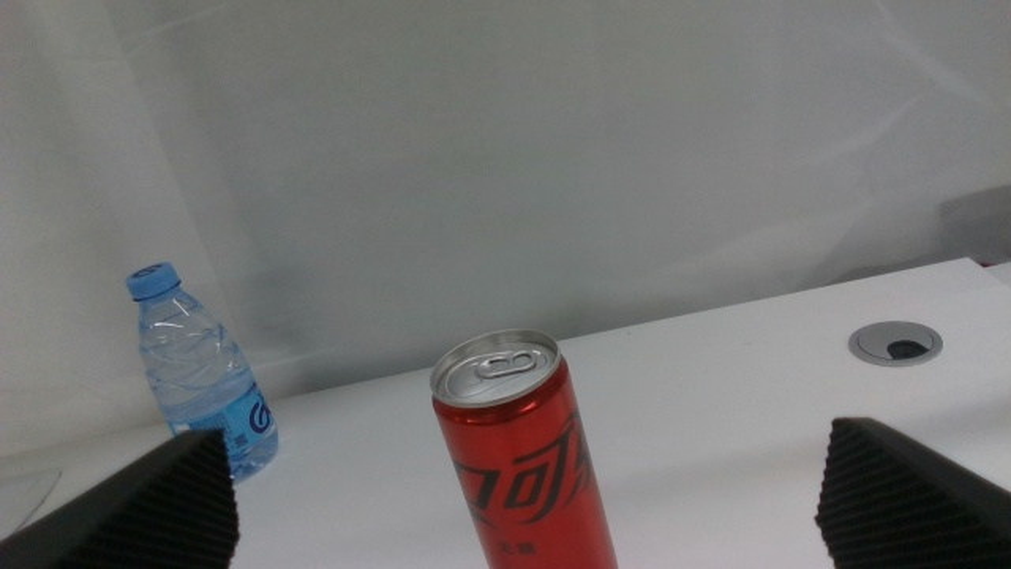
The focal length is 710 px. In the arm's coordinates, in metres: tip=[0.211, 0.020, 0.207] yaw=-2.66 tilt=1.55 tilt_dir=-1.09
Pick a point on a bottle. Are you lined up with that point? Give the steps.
Bottle: at (206, 388)
Going straight down, the gripper lands: below the image
Offset right in the image ~ -0.252 m
Offset up in the image ~ 0.346 m
Image right, in the arm's axes = (cos(yaw), sin(yaw)) = (cos(-2.66), sin(-2.66)) = (-0.886, -0.463)
Image up, in the arm's axes = (-sin(yaw), cos(yaw)) = (0.463, -0.886)
Move = offset right * image right + offset up * image up = -0.252 * (-0.886, -0.463) + 0.346 * (0.463, -0.886) = (0.383, -0.190) m
Target = tip + move = (0.211, 0.020) + (0.383, -0.190) = (0.594, -0.170) m
Distance to move = sqrt(0.383**2 + (-0.190)**2) = 0.428 m
Lined up (within 0.02 m)? 0.428 >= 0.02, so no
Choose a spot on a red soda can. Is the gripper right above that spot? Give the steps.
Red soda can: at (503, 395)
Going straight down, the gripper lands: below the image
Offset right in the image ~ -0.020 m
Offset up in the image ~ 0.129 m
Image right, in the arm's axes = (cos(yaw), sin(yaw)) = (cos(-2.66), sin(-2.66)) = (-0.886, -0.463)
Image up, in the arm's axes = (-sin(yaw), cos(yaw)) = (0.463, -0.886)
Move = offset right * image right + offset up * image up = -0.020 * (-0.886, -0.463) + 0.129 * (0.463, -0.886) = (0.077, -0.105) m
Target = tip + move = (0.211, 0.020) + (0.077, -0.105) = (0.288, -0.085) m
Distance to move = sqrt(0.077**2 + (-0.105)**2) = 0.130 m
Lined up (within 0.02 m)? 0.130 >= 0.02, so no
